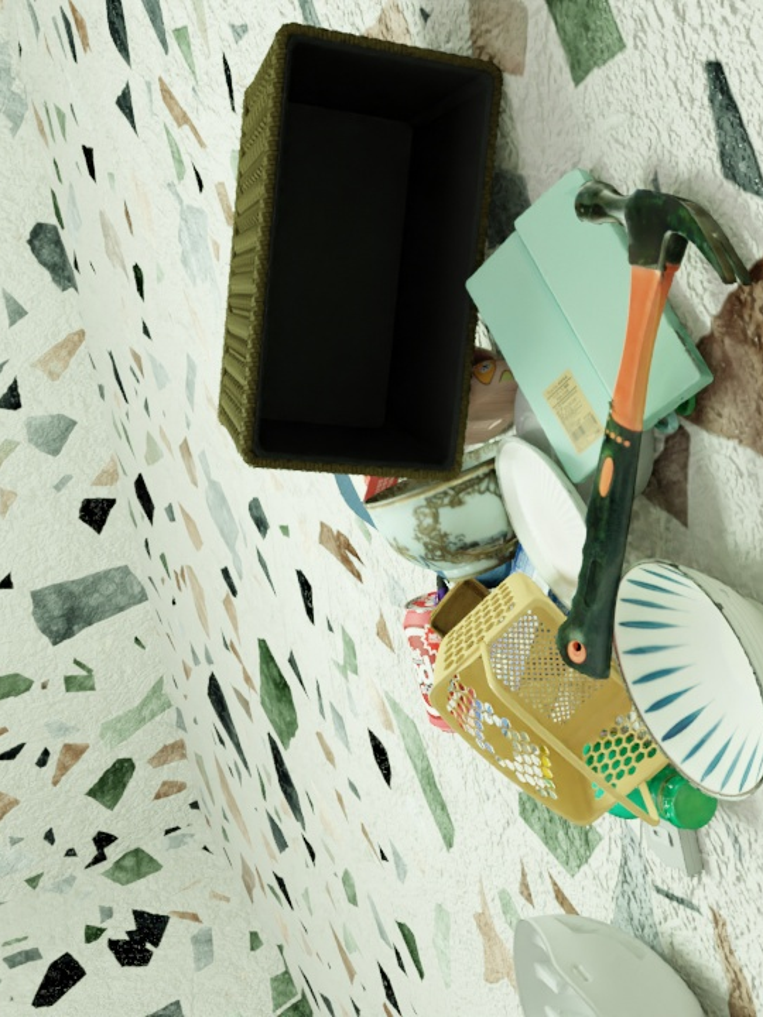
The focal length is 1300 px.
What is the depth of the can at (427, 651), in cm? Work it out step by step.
Edges: (445, 589), (442, 731)
Physical size ≈ 15.3 cm
Size in the image = sqrt((445 - 442)^2 + (731 - 589)^2) = 142 px
Distance from the camera = focal length * physical size / size in the image = 1300 * 15.3 / 142 = 140.1 cm
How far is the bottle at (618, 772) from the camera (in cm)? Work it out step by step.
Edges: (557, 811), (716, 810)
Physical size ≈ 13.4 cm
Size in the image = sqrt((716 - 557)^2 + (811 - 810)^2) = 159 px
Distance from the camera = focal length * physical size / size in the image = 1300 * 13.4 / 159 = 109.6 cm
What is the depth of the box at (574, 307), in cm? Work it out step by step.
Edges: (518, 217), (649, 429)
Physical size ≈ 17.8 cm
Size in the image = sqrt((649 - 518)^2 + (429 - 217)^2) = 249 px
Distance from the camera = focal length * physical size / size in the image = 1300 * 17.8 / 249 = 92.9 cm
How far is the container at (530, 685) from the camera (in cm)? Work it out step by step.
Edges: (470, 610), (656, 822)
Physical size ≈ 21.9 cm
Size in the image = sqrt((656 - 470)^2 + (822 - 610)^2) = 282 px
Distance from the camera = focal length * physical size / size in the image = 1300 * 21.9 / 282 = 101.0 cm
